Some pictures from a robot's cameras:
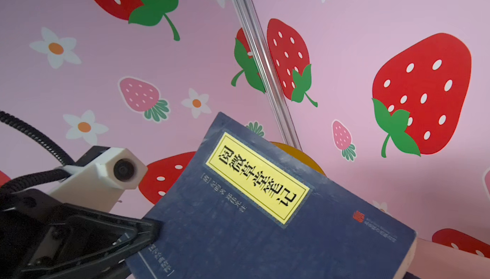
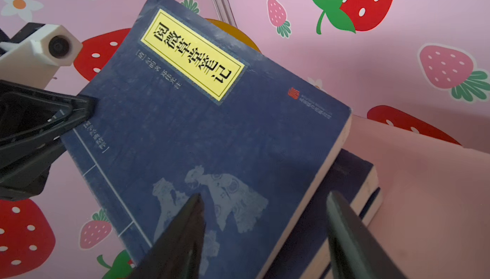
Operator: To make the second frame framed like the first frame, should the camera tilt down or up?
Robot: up
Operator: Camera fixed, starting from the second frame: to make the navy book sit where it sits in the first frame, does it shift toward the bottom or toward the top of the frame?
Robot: toward the bottom
